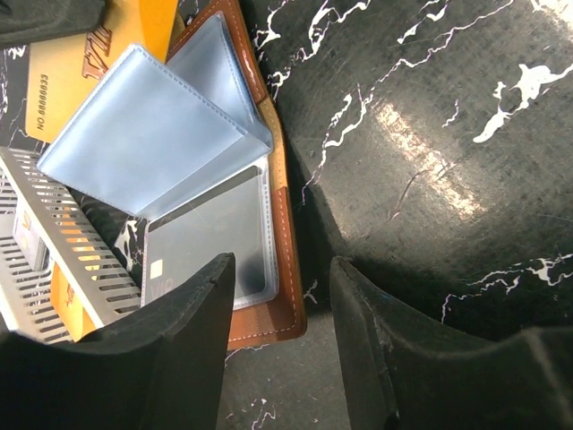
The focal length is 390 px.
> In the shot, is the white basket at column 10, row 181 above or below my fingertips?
Above
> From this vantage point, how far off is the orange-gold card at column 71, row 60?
Approximately 159 mm
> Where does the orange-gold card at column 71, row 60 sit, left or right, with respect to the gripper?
Left
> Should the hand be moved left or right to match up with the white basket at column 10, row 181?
Left
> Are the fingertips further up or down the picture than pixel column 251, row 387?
Up
